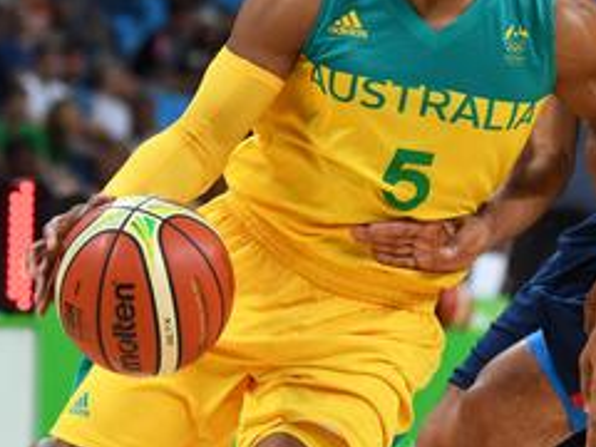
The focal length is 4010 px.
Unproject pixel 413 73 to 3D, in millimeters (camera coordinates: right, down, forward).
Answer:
(234, -305, 8142)

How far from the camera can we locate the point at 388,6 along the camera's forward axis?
8.17 m

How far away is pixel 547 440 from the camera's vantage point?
8.15 m

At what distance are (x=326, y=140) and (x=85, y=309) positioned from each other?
908 mm

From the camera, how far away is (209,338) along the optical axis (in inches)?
302

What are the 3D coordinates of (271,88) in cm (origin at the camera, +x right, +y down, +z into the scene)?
(-5, -27, 804)

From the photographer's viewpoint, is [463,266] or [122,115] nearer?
[463,266]

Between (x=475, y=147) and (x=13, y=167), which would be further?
(x=13, y=167)

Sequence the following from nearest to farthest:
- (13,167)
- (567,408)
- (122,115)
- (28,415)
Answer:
(567,408) < (28,415) < (13,167) < (122,115)

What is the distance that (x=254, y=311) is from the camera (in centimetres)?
843

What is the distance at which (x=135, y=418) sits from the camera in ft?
27.4

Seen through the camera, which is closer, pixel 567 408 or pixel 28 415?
pixel 567 408

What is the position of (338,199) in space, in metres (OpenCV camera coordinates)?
(0.08, -0.05, 8.32)

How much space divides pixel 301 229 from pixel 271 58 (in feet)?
1.72

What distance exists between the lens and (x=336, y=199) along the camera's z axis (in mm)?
8327

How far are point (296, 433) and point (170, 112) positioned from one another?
1570cm

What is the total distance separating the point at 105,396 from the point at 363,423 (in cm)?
56

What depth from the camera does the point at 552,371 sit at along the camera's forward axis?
8.07 m

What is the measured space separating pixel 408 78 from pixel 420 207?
1.11ft

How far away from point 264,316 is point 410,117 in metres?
0.56

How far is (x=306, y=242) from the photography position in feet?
27.7

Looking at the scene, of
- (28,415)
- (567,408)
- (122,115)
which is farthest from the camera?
(122,115)

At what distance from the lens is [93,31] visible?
26572 millimetres
